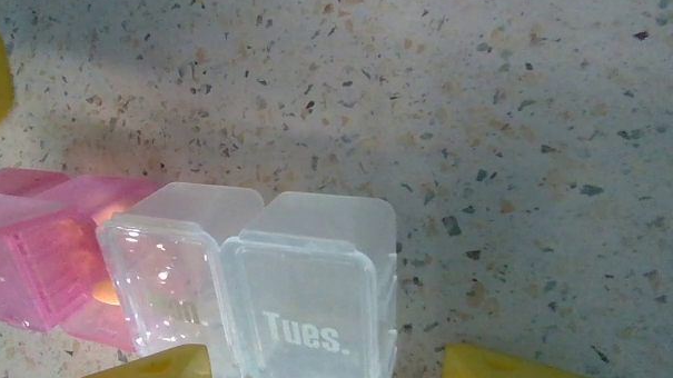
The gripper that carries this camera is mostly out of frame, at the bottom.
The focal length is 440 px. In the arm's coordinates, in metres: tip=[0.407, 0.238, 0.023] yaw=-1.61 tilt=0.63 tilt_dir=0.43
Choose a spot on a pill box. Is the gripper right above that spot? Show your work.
Pill box: pixel (239, 277)
Going straight down, the gripper lands at: (325, 366)
Offset right in the picture ~ -0.011 m
Offset up in the picture ~ 0.021 m
Picture right, in the arm's axes = (cos(yaw), sin(yaw)) = (cos(-1.61), sin(-1.61)) = (-0.039, -0.999)
Picture up, in the arm's axes = (-sin(yaw), cos(yaw)) = (0.999, -0.039)
Move = offset right * picture right + offset up * picture up = -0.011 * (-0.039, -0.999) + 0.021 * (0.999, -0.039) = (0.021, 0.010) m
Goal = tip + move = (0.407, 0.238) + (0.021, 0.010) = (0.428, 0.248) m
Distance to move = sqrt(0.021**2 + 0.010**2) = 0.023 m
Lined up (within 0.02 m)? 0.023 >= 0.02, so no
